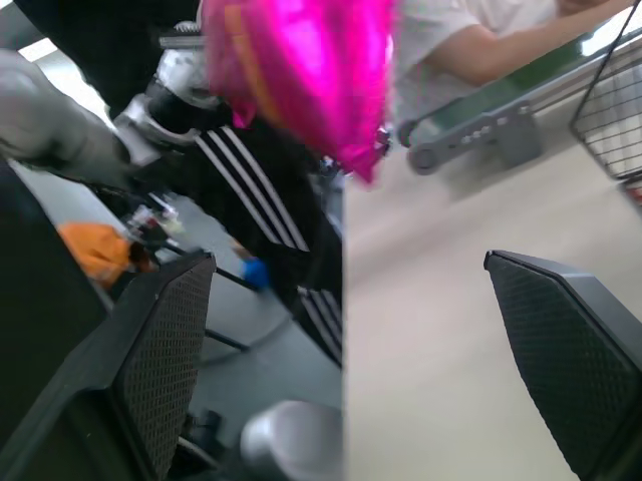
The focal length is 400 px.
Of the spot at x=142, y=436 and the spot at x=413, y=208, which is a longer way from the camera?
The spot at x=413, y=208
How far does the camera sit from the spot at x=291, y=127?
Approximately 18.0 cm
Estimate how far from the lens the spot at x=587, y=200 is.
Approximately 33.5 cm
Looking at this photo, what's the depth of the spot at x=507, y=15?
Approximately 68.5 cm
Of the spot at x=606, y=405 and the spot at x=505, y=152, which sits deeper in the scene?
The spot at x=505, y=152
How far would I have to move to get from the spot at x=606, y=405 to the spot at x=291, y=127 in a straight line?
Approximately 15.3 cm
